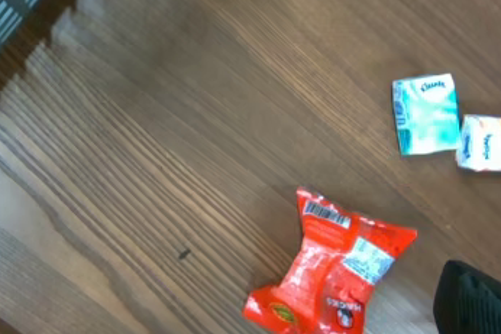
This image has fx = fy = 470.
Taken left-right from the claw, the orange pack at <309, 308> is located 96 mm right.
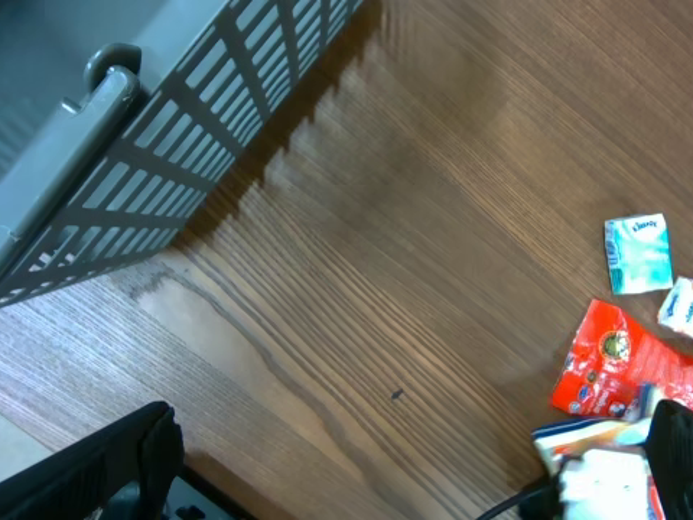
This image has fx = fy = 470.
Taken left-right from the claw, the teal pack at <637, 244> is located 208 mm right.
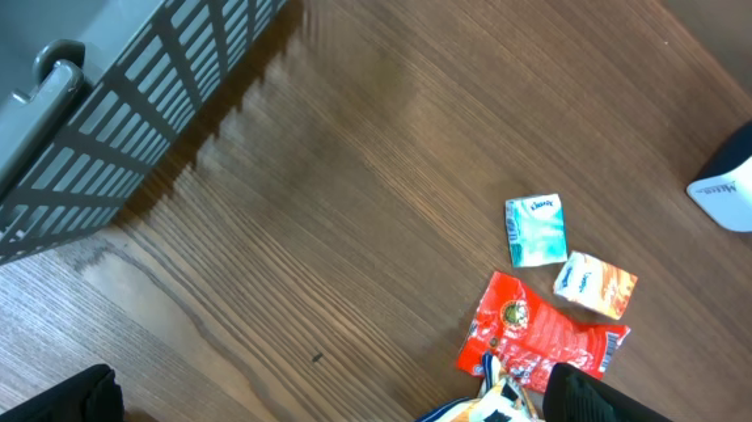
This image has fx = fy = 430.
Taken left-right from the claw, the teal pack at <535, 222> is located 210 mm right.
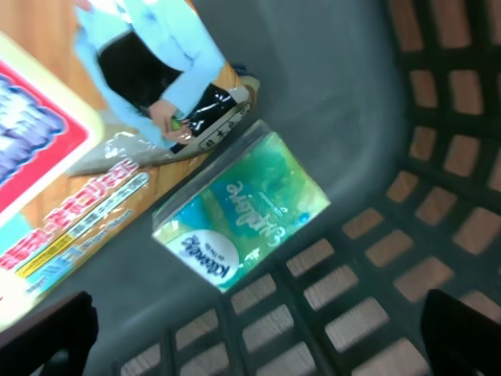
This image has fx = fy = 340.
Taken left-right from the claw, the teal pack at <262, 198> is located 2 mm right.
